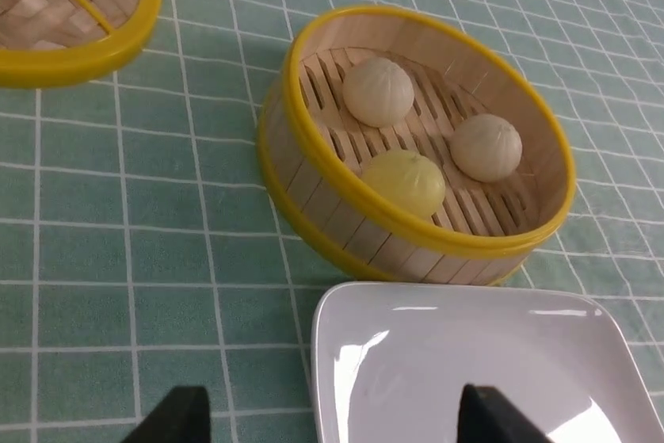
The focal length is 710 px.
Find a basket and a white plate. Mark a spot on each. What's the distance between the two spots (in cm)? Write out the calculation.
Basket: at (467, 246), depth ≈ 43.3 cm
White plate: at (411, 340), depth ≈ 44.7 cm
Difference in the image plane ≈ 6.7 cm
Depth difference = 44.7 - 43.3 = 1.4 cm
Straight-line distance = sqrt(difference in the image plane^2 + depth difference^2) = sqrt(6.7^2 + 1.4^2) = 6.8 cm
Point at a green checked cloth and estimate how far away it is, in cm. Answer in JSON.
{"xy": [55, 266], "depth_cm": 39.3}
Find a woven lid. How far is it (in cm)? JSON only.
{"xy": [3, 1], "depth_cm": 45.6}
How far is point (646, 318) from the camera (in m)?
0.55
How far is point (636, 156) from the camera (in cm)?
68.7
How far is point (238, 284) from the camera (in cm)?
43.1
